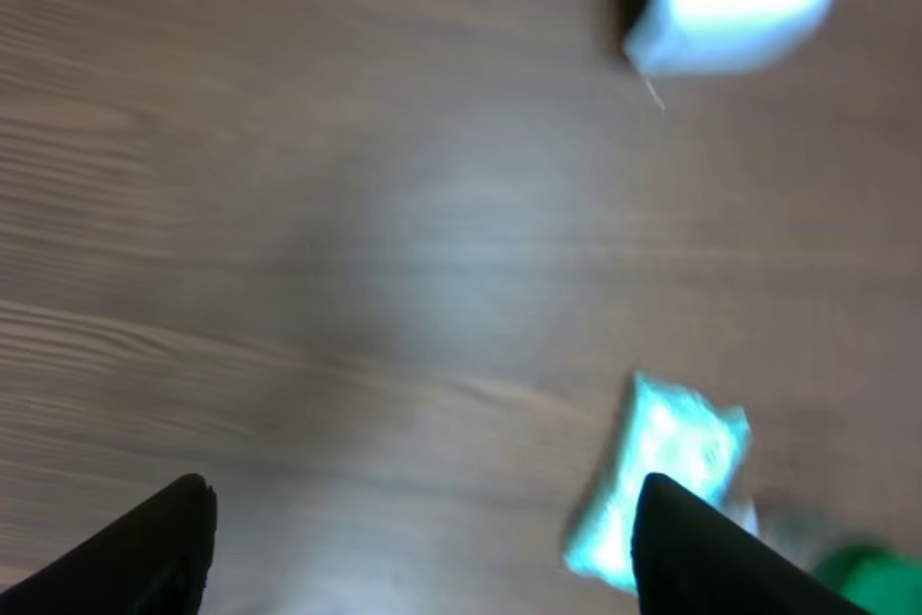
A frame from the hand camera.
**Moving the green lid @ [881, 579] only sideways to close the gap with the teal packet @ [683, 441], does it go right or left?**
Left.

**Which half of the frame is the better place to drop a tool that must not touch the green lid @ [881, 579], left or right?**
Left.

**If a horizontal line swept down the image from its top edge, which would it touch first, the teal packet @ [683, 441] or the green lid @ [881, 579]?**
The teal packet.

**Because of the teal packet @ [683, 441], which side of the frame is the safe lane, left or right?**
Left.

